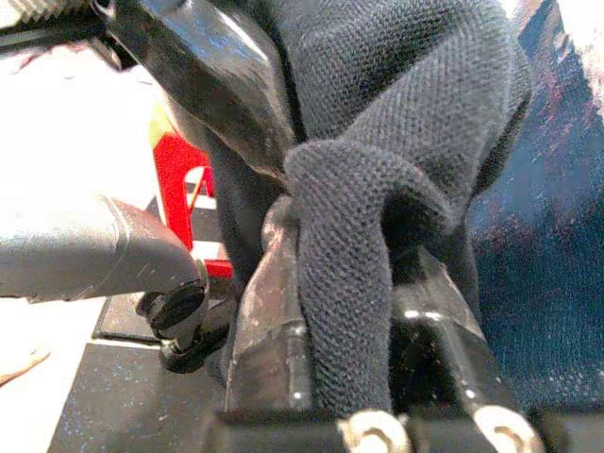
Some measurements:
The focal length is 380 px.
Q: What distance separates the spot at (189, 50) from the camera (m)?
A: 0.070 meters
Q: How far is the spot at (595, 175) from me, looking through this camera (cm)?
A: 19.4 centimeters
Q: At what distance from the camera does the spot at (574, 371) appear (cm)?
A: 17.7 centimeters
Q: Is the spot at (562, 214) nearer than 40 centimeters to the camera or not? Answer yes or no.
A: yes
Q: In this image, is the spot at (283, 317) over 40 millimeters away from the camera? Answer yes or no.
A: yes
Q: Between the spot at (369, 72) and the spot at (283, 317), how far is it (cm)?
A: 4.2 centimeters
